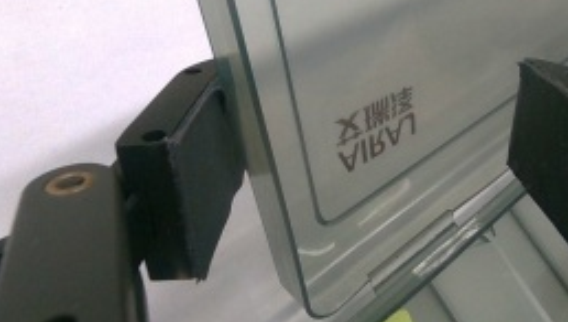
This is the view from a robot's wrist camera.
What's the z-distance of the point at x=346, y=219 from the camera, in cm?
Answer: 11.5
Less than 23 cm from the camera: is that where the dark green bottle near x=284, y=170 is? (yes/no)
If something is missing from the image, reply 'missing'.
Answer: missing
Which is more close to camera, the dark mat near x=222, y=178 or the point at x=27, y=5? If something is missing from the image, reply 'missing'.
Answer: missing
